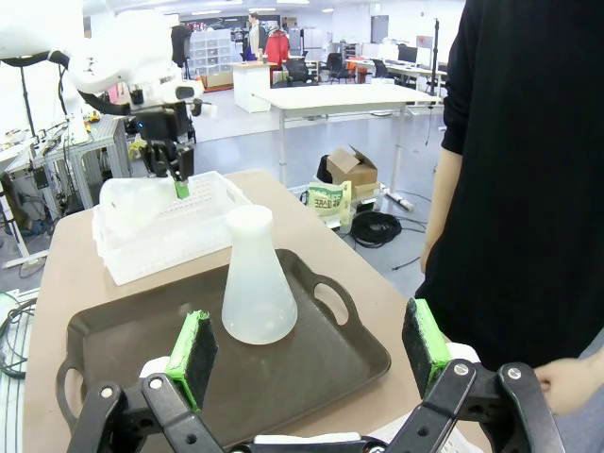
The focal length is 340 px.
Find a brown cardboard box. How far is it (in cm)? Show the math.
Location: (355, 169)
Opposite edges: (331, 175), (369, 160)
Size in the image = sqrt((369 - 331)^2 + (175 - 160)^2) = 41 px
Physical size: about 26.6 cm
Distance = focal length * physical size / size in the image = 340 * 26.6 / 41 = 220.6 cm
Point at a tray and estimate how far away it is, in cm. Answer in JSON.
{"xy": [262, 387], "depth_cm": 37.4}
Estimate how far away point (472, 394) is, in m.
0.084
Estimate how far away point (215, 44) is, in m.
5.693
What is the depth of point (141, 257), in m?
0.554
